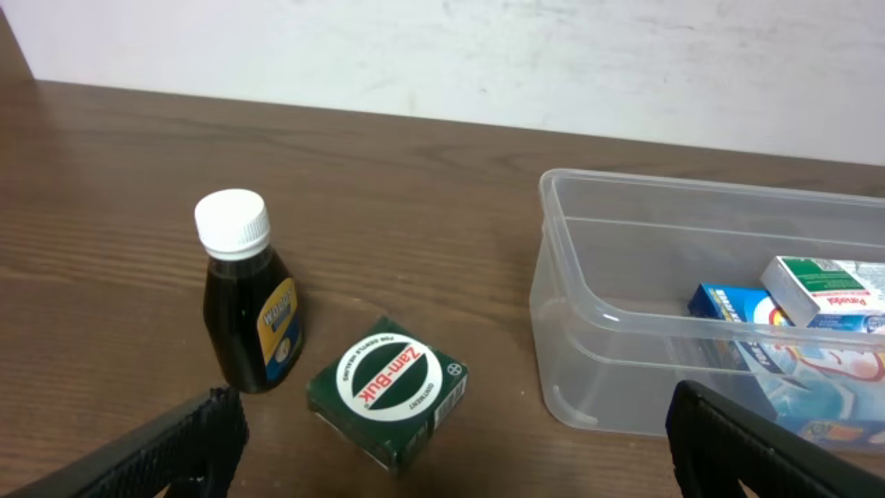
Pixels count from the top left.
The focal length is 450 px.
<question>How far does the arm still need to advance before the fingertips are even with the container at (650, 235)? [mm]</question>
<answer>Something like 212 millimetres.</answer>
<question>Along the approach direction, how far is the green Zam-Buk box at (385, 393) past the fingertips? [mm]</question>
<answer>Something like 104 millimetres.</answer>
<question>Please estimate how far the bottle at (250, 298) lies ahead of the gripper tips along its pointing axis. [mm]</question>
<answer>Close to 112 millimetres.</answer>
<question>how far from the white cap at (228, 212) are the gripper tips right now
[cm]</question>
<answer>About 15.2 centimetres straight-line.</answer>
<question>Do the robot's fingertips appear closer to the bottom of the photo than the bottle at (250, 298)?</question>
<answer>Yes.</answer>
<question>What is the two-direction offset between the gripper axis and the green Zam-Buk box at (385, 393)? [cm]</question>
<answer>Move 3.1 centimetres to the left and 9.6 centimetres down.</answer>
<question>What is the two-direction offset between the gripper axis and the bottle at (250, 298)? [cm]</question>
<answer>To line the gripper up with the bottle at (250, 298) in its own frame, it should move 9.3 centimetres to the left and 4.3 centimetres down.</answer>
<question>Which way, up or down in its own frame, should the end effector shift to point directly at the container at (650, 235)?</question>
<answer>To aim directly at the container at (650, 235), the end effector must shift, in its own frame, down.</answer>
